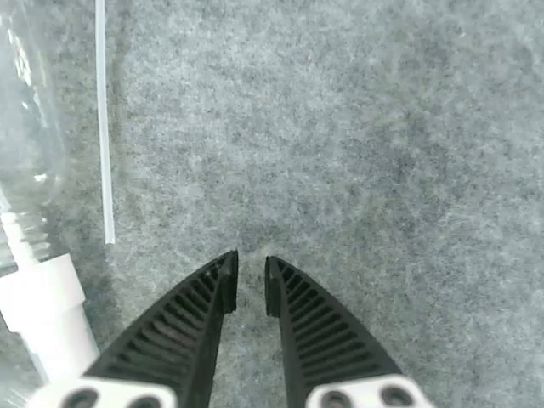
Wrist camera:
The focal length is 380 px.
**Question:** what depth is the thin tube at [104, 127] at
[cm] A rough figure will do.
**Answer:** 15 cm

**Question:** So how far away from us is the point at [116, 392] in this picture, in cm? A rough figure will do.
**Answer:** 7 cm

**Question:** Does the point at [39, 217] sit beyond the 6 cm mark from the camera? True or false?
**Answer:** true

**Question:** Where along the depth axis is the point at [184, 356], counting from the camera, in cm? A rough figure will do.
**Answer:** 9 cm

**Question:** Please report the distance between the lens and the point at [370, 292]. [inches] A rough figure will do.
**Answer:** 6 in

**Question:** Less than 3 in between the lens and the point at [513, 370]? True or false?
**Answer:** false

